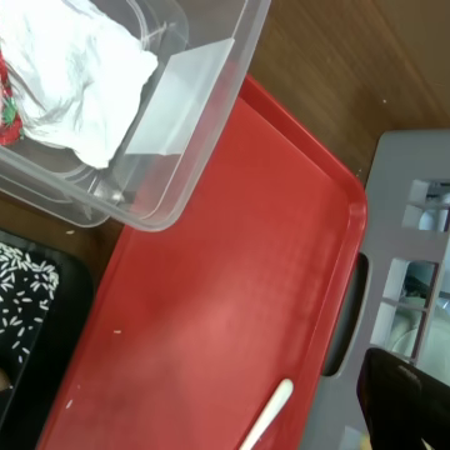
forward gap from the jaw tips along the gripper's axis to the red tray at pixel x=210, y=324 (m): 0.221
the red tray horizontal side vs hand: right
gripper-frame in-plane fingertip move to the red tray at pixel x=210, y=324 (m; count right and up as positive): [0.041, -0.170]
